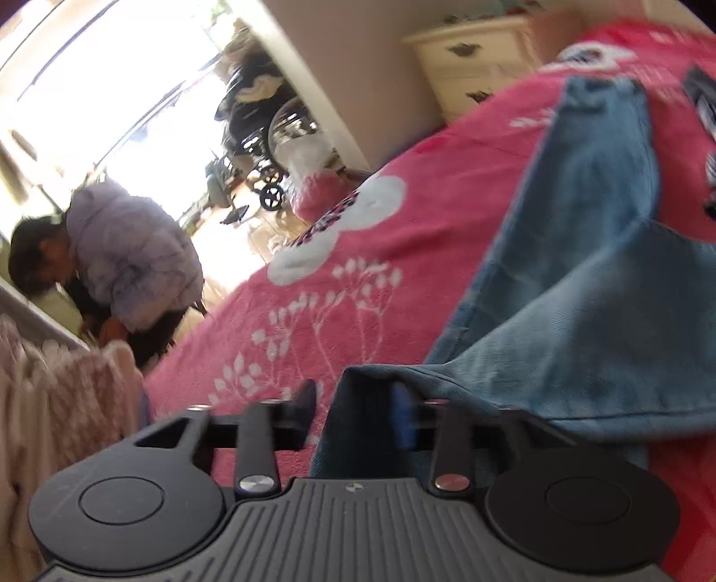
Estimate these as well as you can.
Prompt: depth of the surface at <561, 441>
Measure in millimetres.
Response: It's about 64 millimetres away.

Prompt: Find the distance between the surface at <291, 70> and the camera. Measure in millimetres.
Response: The depth is 1076 millimetres.

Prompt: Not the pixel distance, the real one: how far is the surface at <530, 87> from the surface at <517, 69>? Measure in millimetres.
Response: Roughly 488 millimetres.

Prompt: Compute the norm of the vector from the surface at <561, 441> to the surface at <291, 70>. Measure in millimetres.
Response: Looks like 1429 millimetres.

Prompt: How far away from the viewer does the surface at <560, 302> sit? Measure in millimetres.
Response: Close to 161 millimetres.

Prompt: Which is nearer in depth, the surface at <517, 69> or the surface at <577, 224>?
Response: The surface at <577, 224>.

